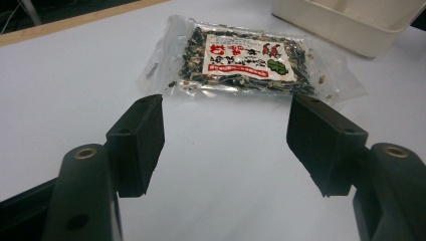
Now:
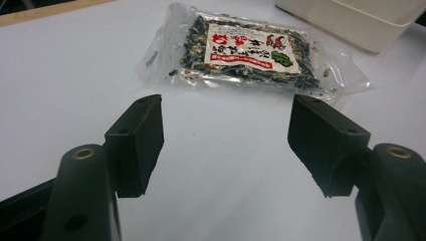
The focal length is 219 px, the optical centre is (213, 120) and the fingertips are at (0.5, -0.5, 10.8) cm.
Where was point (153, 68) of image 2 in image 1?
[153, 79]
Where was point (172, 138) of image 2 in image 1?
[172, 147]
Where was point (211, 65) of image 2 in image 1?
[209, 76]
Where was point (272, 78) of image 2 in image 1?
[268, 87]
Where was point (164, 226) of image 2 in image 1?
[164, 230]
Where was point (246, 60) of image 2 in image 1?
[243, 70]
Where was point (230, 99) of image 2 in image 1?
[228, 108]
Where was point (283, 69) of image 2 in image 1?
[279, 77]
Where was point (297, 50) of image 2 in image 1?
[293, 58]
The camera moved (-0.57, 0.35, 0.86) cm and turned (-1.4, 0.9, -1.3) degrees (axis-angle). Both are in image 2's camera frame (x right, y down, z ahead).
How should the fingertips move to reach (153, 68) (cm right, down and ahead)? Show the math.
In image 1: (153, 79)
Lens distortion: small
Without the rotation = (153, 79) rotated by (1.4, -0.9, 1.3) degrees = (150, 72)
Shift in y = 72 - 68 = 4 px, too small to triangulate
Depth ≈ 26.6 cm
Right of the camera ≈ -7.3 cm
Down from the camera ≈ -6.5 cm
Offset = (right, down, depth) - fingertips = (-7.3, -6.5, 26.6) - (0.5, -0.5, 10.8) = (-7.8, -6.0, 15.8) cm
Between the fingers? no
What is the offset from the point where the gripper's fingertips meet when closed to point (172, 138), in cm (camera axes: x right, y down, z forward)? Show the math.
In image 1: (172, 147)
Lens distortion: small
Without the rotation = (172, 147) rotated by (1.4, -0.9, 1.3) degrees = (168, 141)
Shift in x = 168 - 172 = -4 px, too small to triangulate
Depth ≈ 20.6 cm
Right of the camera = (x - centre x) × depth / focal length = (172 - 213) × 20.6 / 219 = -3.9 cm
Down from the camera = (y - centre y) × depth / focal length = (138 - 120) × 20.6 / 219 = 1.7 cm
Offset = (right, down, depth) - fingertips = (-3.9, 1.7, 20.6) - (0.5, -0.5, 10.8) = (-4.4, 2.2, 9.8) cm
Between the fingers? no
